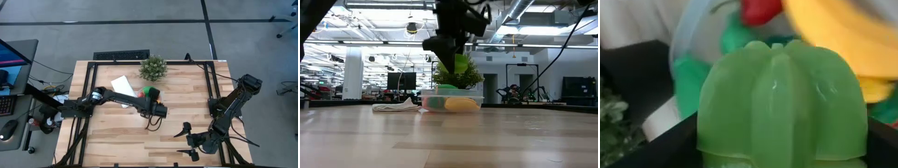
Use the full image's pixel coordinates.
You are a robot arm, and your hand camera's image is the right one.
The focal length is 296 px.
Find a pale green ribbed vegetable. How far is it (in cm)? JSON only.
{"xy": [781, 123], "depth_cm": 8.2}
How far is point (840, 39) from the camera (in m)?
0.164
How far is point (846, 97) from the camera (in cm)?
8.6
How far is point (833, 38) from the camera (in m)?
0.165
